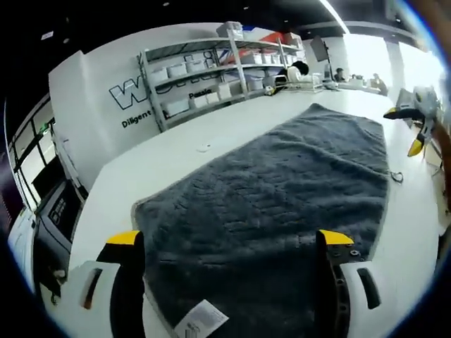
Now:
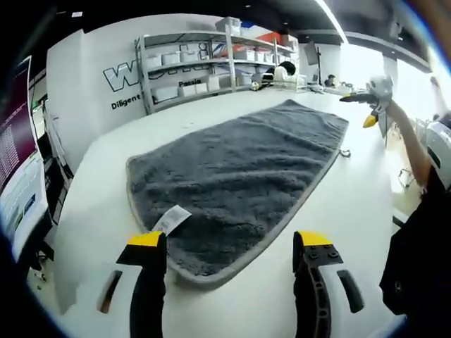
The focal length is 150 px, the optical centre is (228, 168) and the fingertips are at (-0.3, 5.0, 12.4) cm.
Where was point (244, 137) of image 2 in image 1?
[281, 167]
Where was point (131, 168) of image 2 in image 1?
[138, 220]
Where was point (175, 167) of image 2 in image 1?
[195, 227]
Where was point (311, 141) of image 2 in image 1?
[361, 166]
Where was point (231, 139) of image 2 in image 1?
[264, 172]
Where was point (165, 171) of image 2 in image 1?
[182, 232]
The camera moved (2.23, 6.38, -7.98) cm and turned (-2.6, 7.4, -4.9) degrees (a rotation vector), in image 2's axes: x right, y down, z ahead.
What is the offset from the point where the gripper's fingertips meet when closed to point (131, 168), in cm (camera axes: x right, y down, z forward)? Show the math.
Same point in image 1: (138, 220)
Lens distortion: too large to triangulate
Depth ≈ 27.1 cm
Right of the camera ≈ -20.7 cm
Down from the camera ≈ 0.1 cm
Offset = (right, down, depth) - fingertips = (-20.7, 0.1, 27.1) - (-0.3, 5.0, 12.4) = (-20.4, -4.9, 14.7) cm
Between the fingers? no
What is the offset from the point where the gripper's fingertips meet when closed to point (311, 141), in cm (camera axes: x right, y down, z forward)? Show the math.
Same point in image 1: (361, 166)
Lens distortion: too large to triangulate
Depth ≈ 28.7 cm
Right of the camera ≈ 18.0 cm
Down from the camera ≈ -5.8 cm
Offset = (right, down, depth) - fingertips = (18.0, -5.8, 28.7) - (-0.3, 5.0, 12.4) = (18.3, -10.8, 16.3) cm
Between the fingers? no
